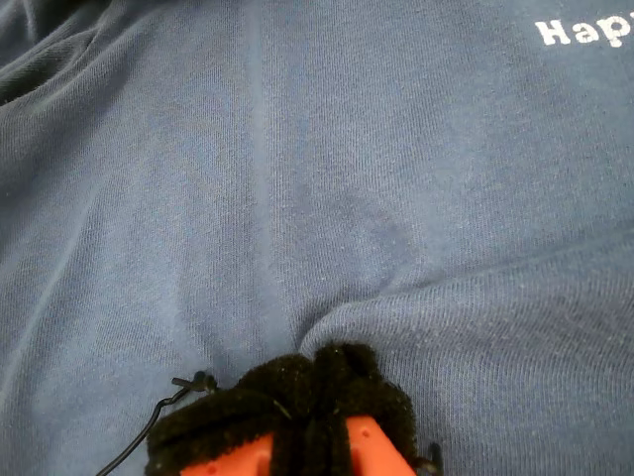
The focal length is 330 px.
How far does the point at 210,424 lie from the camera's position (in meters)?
0.076

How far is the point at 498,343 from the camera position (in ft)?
0.318

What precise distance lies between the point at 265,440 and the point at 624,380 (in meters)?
0.098

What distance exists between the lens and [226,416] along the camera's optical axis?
0.077m

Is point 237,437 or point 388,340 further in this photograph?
point 388,340

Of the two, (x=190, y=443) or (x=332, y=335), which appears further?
(x=332, y=335)

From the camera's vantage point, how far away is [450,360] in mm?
100

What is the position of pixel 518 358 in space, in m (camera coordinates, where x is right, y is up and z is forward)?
(0.066, -0.035, 0.097)

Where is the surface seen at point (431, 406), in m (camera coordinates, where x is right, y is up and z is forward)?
(0.042, -0.050, 0.100)

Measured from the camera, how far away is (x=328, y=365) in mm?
90

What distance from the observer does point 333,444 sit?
7.1cm

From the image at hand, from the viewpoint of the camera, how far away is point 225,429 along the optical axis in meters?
0.075

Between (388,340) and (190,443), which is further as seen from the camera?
(388,340)

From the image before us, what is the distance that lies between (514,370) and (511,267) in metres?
0.030

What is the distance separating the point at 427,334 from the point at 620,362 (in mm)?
51

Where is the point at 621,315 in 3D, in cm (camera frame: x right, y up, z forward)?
(8.8, -2.1, 8.7)

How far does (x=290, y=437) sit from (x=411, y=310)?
0.163 feet

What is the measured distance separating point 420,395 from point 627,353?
0.185 ft

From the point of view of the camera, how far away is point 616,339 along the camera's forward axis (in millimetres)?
89

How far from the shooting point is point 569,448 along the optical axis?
8.9cm

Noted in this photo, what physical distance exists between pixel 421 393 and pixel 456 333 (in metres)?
0.021
